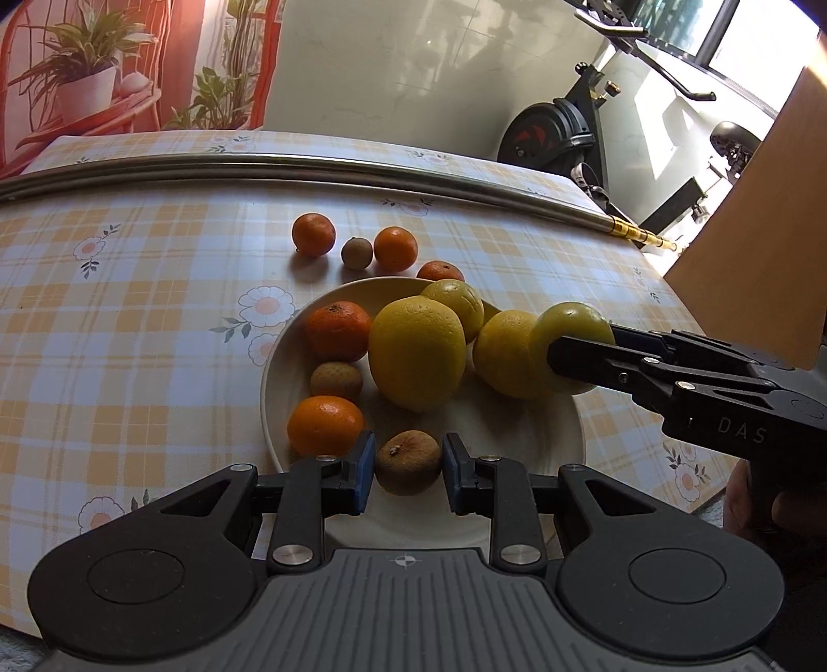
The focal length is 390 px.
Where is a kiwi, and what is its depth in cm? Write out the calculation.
Location: (409, 463)
Edge pixels: (381, 485), (436, 441)
Size in pixels = √((436 − 381)² + (485 − 441)²) = 70 px
Real size ≈ 2.5 cm
Distance from the camera = focal length × real size ÷ size in pixels = 390 × 2.5 ÷ 70 = 13.9 cm
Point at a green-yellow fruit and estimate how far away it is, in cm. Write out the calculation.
Location: (417, 339)
Edge pixels: (416, 296), (416, 411)
Size in pixels = 411 − 296 = 115 px
Real size ≈ 6.1 cm
Distance from the camera = focal length × real size ÷ size in pixels = 390 × 6.1 ÷ 115 = 20.7 cm
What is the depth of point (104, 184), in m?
0.277
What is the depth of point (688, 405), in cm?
10.9
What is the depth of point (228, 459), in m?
0.182
